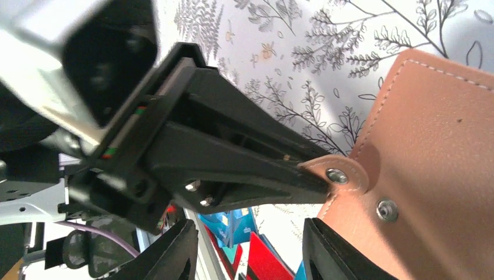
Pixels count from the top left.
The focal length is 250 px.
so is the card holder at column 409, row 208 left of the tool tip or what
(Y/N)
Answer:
N
